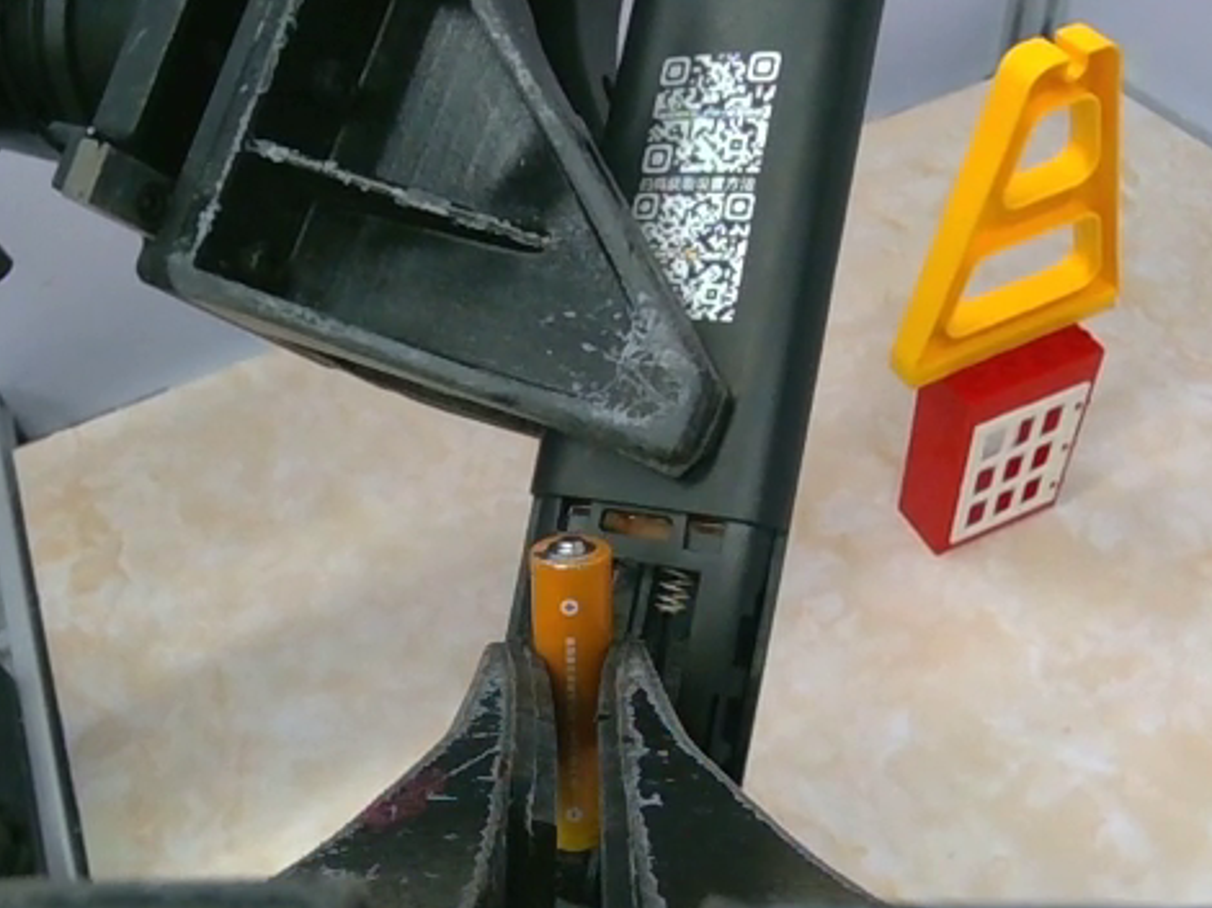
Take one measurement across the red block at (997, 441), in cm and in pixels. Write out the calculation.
Real size ≈ 8.1 cm
Edges: (903, 482), (1086, 404)
Apparent size = √((1086 − 903)² + (482 − 404)²) = 199 px
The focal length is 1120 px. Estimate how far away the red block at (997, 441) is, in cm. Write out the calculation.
Depth = focal length × real size ÷ apparent size = 1120 × 8.1 ÷ 199 = 45.6 cm
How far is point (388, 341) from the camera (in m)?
0.158
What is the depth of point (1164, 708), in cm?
44.1
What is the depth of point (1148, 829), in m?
0.411
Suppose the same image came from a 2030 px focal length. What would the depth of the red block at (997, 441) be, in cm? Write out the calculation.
Depth = focal length × real size ÷ apparent size = 2030 × 8.1 ÷ 199 = 82.6 cm
